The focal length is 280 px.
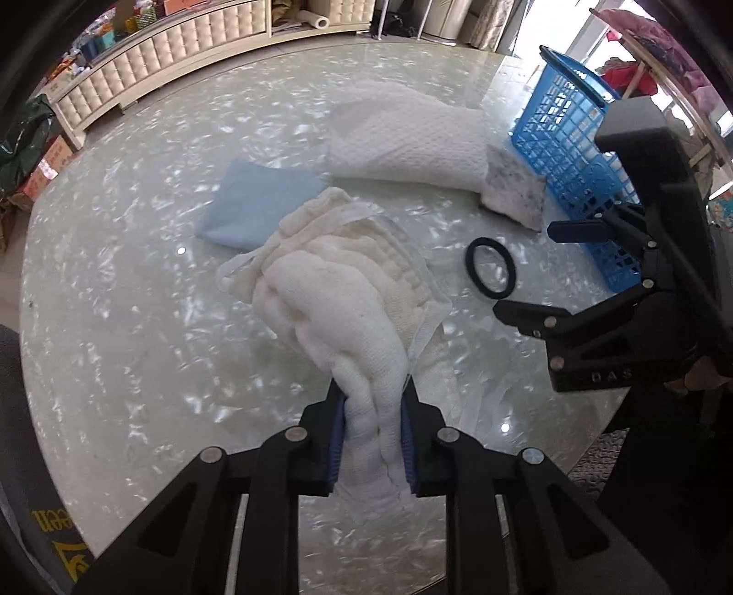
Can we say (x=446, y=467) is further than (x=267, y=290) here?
No

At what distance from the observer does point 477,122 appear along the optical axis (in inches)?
7.33

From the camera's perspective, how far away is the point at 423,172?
191 millimetres

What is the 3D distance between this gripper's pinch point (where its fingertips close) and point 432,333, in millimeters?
37

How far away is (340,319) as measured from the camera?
102 mm

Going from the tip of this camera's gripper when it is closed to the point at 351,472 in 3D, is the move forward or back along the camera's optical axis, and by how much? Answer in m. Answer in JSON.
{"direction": "back", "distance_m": 0.031}

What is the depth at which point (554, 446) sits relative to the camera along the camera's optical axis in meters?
0.172

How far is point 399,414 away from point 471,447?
3.6cm

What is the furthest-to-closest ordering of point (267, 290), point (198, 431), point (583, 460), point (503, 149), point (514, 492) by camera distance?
1. point (503, 149)
2. point (583, 460)
3. point (198, 431)
4. point (267, 290)
5. point (514, 492)

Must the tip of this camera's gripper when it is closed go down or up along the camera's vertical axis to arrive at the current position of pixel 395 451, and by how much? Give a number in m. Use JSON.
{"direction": "down", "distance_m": 0.022}

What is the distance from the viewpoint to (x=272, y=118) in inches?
8.41

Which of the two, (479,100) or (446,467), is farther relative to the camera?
(479,100)

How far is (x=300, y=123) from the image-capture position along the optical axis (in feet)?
0.708

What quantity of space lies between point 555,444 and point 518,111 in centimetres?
41.9

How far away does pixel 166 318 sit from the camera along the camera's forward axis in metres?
0.155

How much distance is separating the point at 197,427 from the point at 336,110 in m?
0.244

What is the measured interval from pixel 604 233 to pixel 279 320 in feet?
0.735

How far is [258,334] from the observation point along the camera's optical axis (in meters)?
0.164

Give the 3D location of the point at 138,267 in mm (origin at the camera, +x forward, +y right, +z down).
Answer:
(159, -177, -30)

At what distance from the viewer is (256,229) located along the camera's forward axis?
0.180 metres

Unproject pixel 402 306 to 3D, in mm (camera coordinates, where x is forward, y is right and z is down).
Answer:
(126, 14, 0)

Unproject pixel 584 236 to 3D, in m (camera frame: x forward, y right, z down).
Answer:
(0.163, 0.164, -0.054)

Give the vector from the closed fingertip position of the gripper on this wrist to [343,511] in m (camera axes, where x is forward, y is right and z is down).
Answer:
(0.012, -0.017, 0.094)

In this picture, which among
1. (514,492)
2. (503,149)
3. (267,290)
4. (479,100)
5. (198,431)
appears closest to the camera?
(514,492)

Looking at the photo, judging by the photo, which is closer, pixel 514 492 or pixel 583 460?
pixel 514 492

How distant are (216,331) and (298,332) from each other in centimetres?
8.4

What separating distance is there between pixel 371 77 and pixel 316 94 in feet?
0.272
